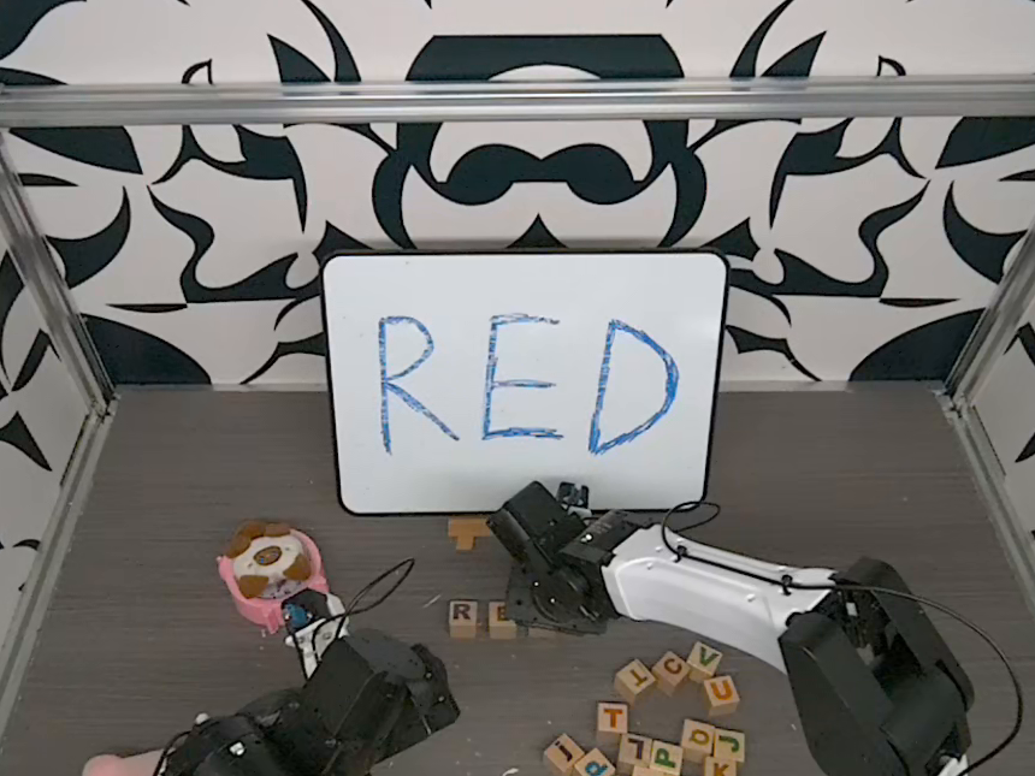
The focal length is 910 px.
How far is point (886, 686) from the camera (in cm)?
57.2
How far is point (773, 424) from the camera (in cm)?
123.9
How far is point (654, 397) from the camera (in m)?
0.981
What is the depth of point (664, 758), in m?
0.884
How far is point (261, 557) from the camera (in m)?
0.975
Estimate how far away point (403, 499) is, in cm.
102.5
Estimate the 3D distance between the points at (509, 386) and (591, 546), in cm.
30.0
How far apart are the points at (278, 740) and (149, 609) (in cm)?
47.6
